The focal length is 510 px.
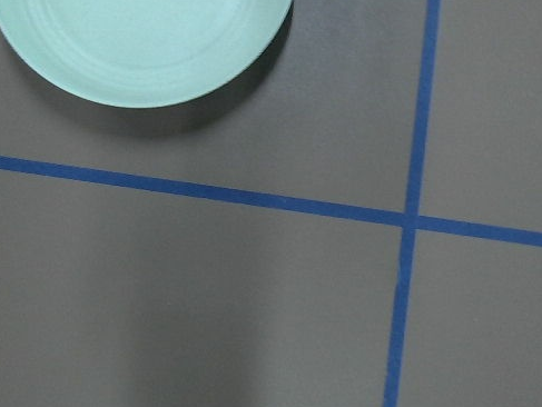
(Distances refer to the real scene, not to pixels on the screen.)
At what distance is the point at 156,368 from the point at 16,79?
247mm

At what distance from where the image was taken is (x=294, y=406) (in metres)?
0.371

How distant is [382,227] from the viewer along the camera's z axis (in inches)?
14.94

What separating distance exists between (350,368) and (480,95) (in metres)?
0.223

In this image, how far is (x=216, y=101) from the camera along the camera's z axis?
38.8 cm

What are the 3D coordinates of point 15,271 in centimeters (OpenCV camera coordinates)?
(-19.3, 5.2, 38.3)

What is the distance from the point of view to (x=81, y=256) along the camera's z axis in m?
0.383

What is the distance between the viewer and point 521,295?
37.3 cm

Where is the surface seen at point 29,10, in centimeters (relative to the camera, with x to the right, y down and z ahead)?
(-17.7, -14.1, 37.2)

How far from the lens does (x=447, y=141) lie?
38.3 cm

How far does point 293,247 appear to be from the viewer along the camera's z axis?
38.0 centimetres

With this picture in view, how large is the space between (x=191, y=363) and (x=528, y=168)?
0.285 meters

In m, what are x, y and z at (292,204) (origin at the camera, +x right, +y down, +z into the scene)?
(0.016, 0.000, 0.382)

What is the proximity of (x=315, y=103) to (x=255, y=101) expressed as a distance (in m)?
0.045

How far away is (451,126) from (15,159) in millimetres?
331

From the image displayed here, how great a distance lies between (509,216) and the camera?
37.8 cm

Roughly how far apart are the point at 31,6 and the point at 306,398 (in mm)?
350

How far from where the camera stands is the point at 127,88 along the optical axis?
14.61 inches
